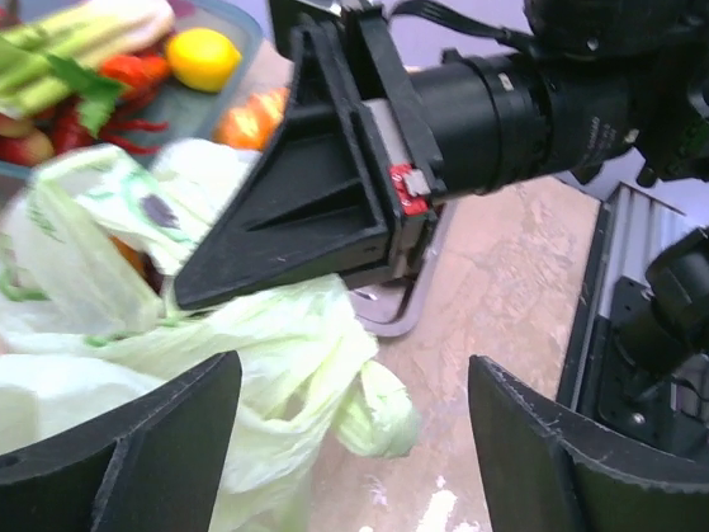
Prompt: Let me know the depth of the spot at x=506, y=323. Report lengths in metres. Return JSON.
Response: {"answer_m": 0.483}

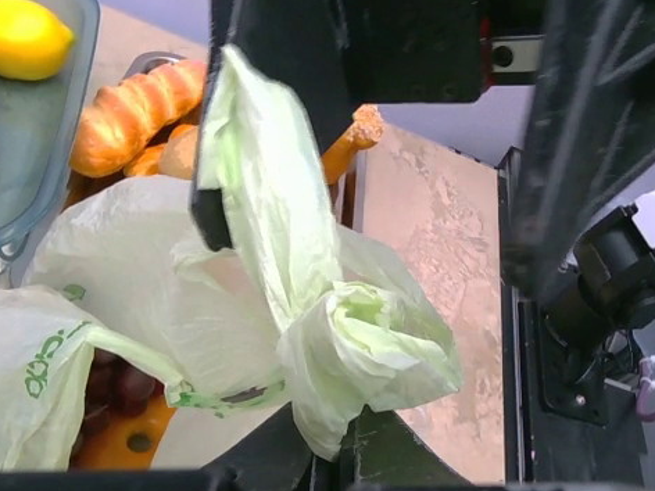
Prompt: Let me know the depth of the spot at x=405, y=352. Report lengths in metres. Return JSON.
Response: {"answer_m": 0.094}

